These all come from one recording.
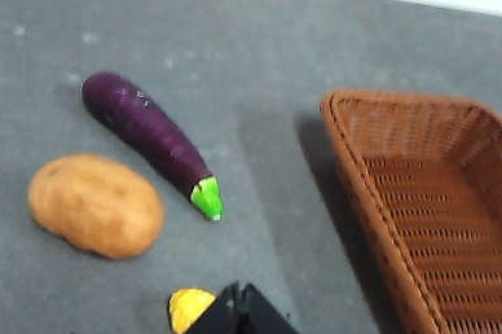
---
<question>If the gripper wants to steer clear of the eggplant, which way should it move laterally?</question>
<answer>right</answer>
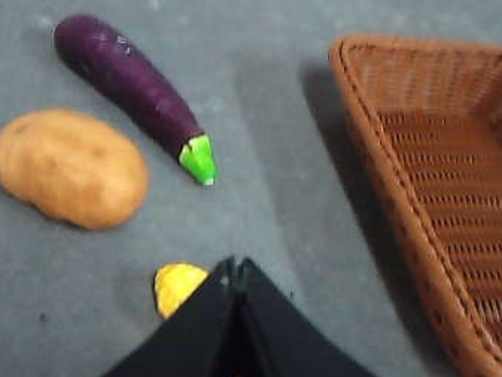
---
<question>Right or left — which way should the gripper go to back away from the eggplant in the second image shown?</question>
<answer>right</answer>
